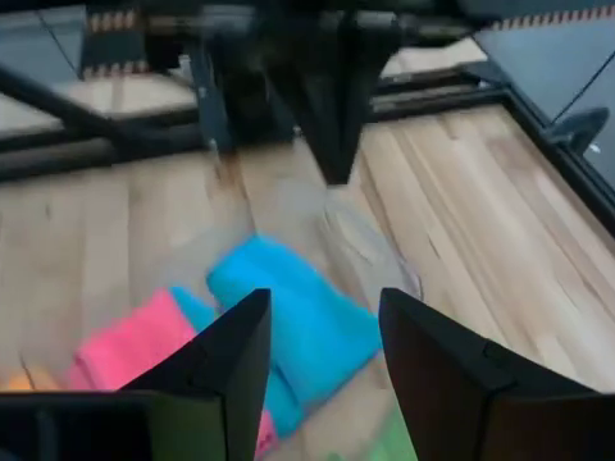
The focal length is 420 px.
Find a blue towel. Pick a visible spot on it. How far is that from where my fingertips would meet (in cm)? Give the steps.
Where the fingertips would meet: at (332, 303), depth ≈ 10.9 cm
Blue towel: at (326, 341), depth ≈ 33.4 cm
Forward = object depth − fingertip depth = 33.4 − 10.9 = 22.5 cm
Right of the fingertips ≈ 1.6 cm
Down from the fingertips ≈ 6.8 cm
Total distance = √(forward² + right² + down²) = √(22.5² + 1.6² + 6.8²) = 23.6 cm
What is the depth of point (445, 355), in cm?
7.1
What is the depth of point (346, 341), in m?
0.333
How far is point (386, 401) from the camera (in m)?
0.357
